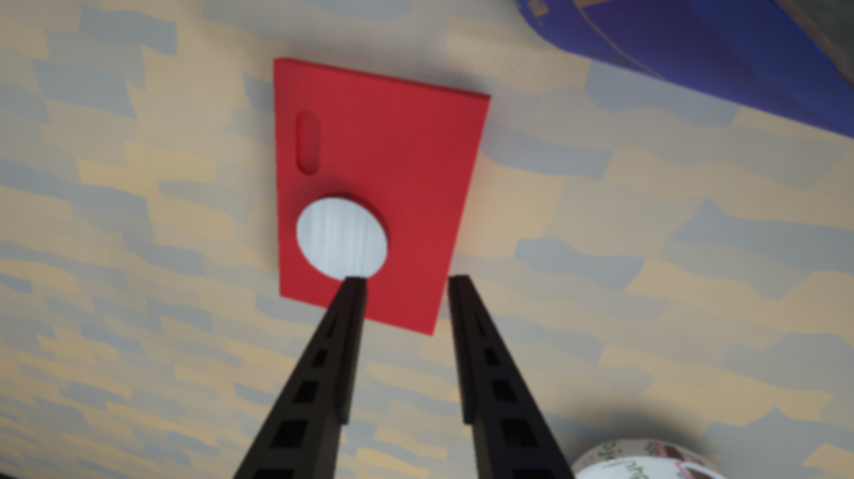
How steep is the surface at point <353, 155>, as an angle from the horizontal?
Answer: 0 degrees
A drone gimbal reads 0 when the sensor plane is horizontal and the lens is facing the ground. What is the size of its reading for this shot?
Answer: 31 degrees
